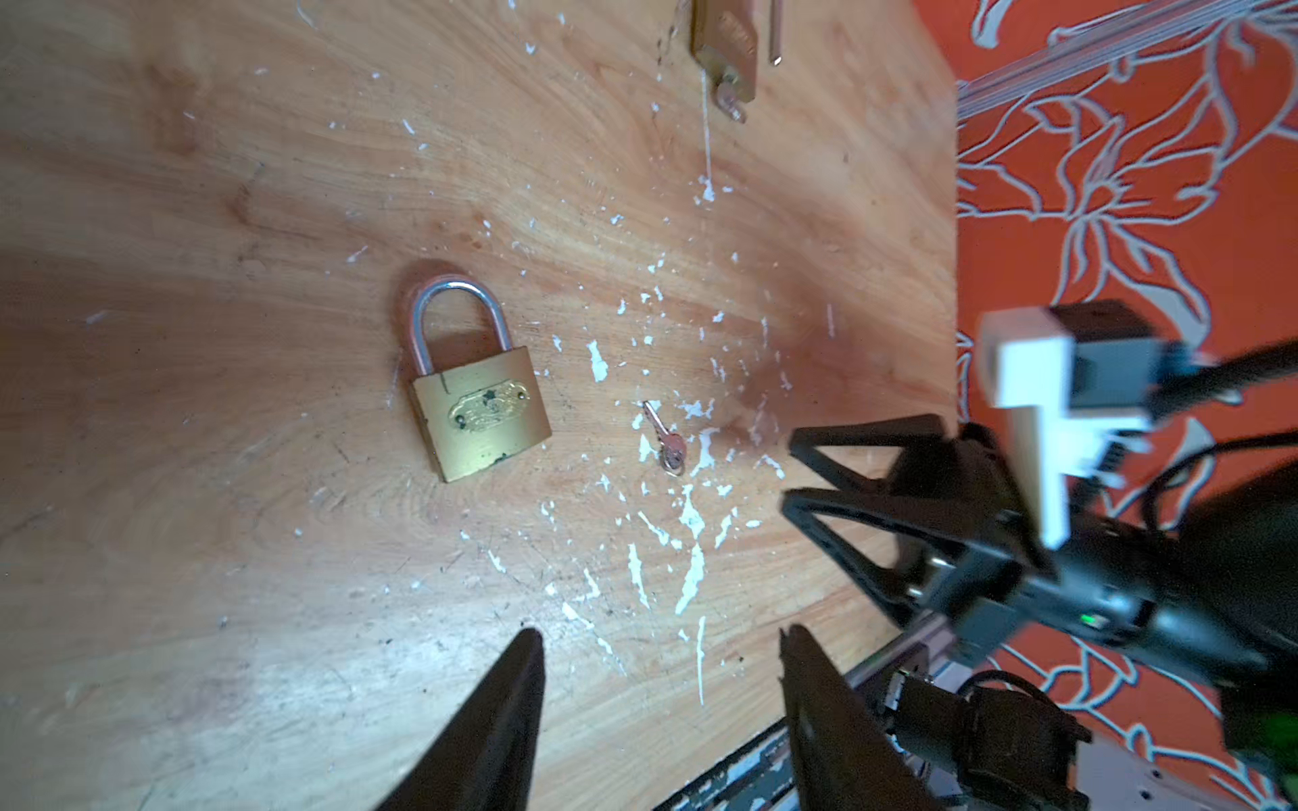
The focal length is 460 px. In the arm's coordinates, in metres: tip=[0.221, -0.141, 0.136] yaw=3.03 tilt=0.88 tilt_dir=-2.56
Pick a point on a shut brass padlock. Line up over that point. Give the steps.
Shut brass padlock: at (482, 414)
Going straight down, the gripper lands at: (444, 536)
Offset right in the image ≈ 0.007 m
Offset up in the image ≈ 0.046 m
Image right, in the arm's axes = (cos(yaw), sin(yaw)) = (cos(3.03), sin(3.03)) = (-0.994, 0.111)
Image up, in the arm's axes = (-sin(yaw), cos(yaw)) = (-0.111, -0.994)
Move = offset right · image right + offset up · image up = 0.007 · (-0.994, 0.111) + 0.046 · (-0.111, -0.994) = (-0.012, -0.045) m
New position = tip + move = (0.221, -0.141) + (-0.012, -0.045) = (0.209, -0.186) m
Distance to move = √((-0.012)² + (-0.045)²) = 0.047 m
Lined up to begin with (within 0.02 m)? 0.047 ≥ 0.02, so no
